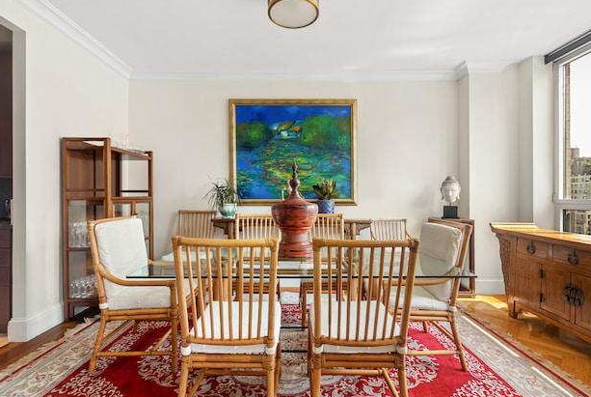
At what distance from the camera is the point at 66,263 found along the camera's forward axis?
2.75m

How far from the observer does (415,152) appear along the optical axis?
4.02 meters

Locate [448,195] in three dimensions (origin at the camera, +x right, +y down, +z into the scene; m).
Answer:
(1.82, -0.03, 3.63)

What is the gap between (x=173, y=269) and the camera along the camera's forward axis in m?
2.01

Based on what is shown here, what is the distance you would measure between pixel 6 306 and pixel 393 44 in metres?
4.33

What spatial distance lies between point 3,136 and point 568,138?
567 cm

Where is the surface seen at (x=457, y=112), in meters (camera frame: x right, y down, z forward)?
(2.12, -1.12, 4.02)

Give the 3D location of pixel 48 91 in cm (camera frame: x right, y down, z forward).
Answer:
(-219, -95, 266)

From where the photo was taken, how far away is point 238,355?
56.1 inches

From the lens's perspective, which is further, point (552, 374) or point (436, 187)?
point (436, 187)

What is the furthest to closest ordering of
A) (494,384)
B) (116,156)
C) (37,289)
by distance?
(116,156)
(37,289)
(494,384)

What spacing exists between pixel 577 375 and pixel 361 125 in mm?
3089

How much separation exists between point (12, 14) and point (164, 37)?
3.81ft

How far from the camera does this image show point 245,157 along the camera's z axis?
3959 millimetres

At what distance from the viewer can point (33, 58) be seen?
8.22 feet

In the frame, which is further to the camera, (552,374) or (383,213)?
(383,213)

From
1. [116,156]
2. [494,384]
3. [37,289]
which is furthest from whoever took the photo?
[116,156]

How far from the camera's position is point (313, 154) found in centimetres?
398

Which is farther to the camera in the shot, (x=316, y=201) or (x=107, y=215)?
(x=316, y=201)

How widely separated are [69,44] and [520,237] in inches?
185

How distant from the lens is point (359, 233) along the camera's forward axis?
3.72m

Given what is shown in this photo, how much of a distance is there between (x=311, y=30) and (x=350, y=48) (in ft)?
1.90

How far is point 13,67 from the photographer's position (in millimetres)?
2428
